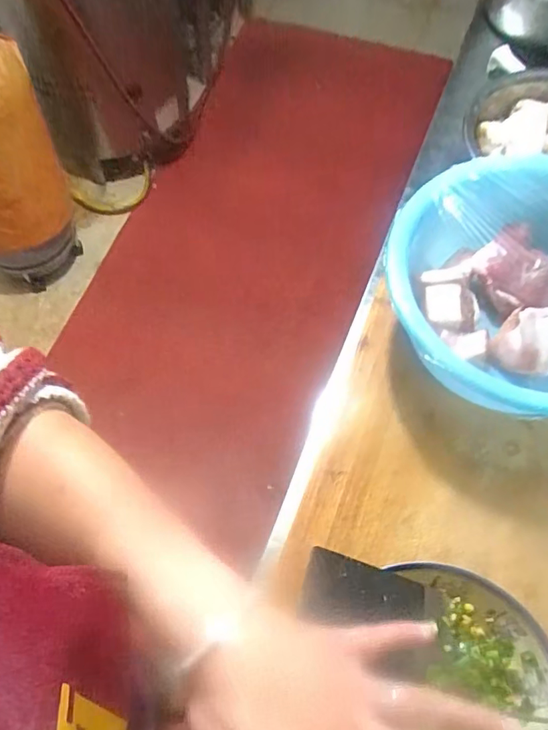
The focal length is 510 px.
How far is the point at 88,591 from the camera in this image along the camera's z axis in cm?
19.1

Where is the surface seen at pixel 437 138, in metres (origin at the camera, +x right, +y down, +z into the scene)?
(0.229, -0.297, 0.818)

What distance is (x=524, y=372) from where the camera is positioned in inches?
20.49

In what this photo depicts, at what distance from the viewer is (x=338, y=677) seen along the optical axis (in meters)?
0.236

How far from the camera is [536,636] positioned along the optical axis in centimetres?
34.6

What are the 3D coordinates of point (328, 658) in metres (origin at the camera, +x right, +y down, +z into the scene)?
(0.030, 0.158, 0.244)

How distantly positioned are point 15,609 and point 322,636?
0.549ft

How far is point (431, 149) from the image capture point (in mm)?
824

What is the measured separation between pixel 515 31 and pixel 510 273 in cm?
57.6

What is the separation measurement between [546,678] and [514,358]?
0.294m

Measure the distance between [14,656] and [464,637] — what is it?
0.333 metres

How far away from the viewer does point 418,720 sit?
226mm

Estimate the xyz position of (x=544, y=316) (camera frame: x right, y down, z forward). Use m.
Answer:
(0.266, -0.037, 0.534)

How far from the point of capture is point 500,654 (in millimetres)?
356

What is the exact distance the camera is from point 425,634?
271 millimetres

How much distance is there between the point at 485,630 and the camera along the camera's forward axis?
0.367 m
